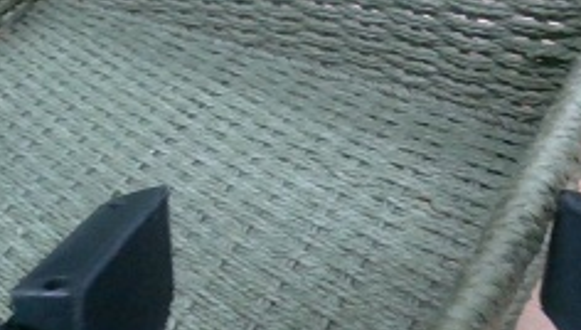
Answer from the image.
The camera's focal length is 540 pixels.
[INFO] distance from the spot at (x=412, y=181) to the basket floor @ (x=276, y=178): 6.3 centimetres
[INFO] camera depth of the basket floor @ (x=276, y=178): 25.4 centimetres
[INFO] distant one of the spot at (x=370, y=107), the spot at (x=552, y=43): the spot at (x=370, y=107)
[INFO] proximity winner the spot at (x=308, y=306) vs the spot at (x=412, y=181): the spot at (x=308, y=306)
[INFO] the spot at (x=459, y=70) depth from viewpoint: 25.5 centimetres
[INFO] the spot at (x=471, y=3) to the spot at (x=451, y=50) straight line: 2.5 centimetres
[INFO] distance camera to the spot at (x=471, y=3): 23.2 centimetres
